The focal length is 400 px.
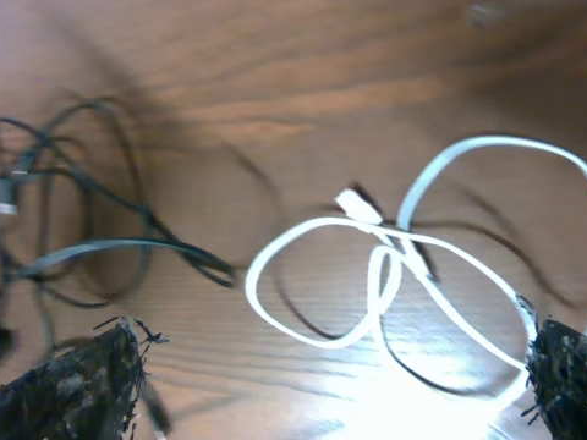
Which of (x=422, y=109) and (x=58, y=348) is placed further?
(x=58, y=348)

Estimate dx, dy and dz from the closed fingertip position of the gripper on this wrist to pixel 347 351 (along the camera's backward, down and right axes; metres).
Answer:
(-0.157, 0.050, 0.028)

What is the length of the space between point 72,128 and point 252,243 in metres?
0.211

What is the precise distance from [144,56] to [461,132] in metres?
0.255

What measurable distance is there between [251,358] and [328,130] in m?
0.168

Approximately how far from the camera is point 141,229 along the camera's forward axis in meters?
0.331

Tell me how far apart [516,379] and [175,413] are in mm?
249

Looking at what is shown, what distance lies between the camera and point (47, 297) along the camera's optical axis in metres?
0.385

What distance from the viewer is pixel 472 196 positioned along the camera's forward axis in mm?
217

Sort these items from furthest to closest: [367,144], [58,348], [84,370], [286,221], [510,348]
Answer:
[58,348] > [286,221] > [367,144] > [510,348] > [84,370]

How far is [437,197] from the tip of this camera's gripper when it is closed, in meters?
0.159

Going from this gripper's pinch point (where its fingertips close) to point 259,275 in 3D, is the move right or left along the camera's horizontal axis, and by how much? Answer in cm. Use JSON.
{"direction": "left", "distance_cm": 3.1}

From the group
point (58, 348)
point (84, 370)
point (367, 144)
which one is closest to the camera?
point (84, 370)

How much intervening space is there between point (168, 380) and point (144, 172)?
16.6 centimetres

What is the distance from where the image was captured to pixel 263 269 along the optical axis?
27.9cm

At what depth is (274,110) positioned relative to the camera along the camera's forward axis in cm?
27.4

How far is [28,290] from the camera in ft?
1.304

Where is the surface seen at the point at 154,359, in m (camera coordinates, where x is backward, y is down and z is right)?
(-0.326, 0.112, -0.110)

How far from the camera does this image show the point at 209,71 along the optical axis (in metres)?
0.298

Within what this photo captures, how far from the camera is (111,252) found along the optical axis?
1.136 feet

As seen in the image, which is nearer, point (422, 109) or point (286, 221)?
point (422, 109)

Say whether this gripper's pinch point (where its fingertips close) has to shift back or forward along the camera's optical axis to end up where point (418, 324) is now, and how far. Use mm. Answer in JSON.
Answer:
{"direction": "forward", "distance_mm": 137}

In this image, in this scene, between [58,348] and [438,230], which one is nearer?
[438,230]

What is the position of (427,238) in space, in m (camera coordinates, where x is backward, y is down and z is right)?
(-0.228, 0.011, 0.079)

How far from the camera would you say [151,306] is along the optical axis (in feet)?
1.073

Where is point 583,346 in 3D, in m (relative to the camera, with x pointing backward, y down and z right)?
(-0.073, 0.025, 0.057)

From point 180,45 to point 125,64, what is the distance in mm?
58
